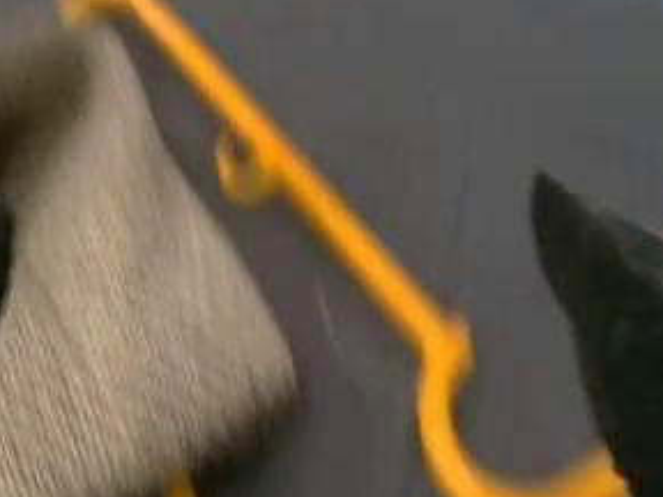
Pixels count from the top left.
I need to know: is the spot at pixel column 408, row 274 over 20 cm from the camera?
Answer: yes
the spot at pixel column 383, row 106 further than 20 cm from cam
Answer: yes
Depth reading at the spot at pixel column 328, row 486? Reply in plain English.
Answer: Measured from the camera, the spot at pixel column 328, row 486 is 26.7 cm away.
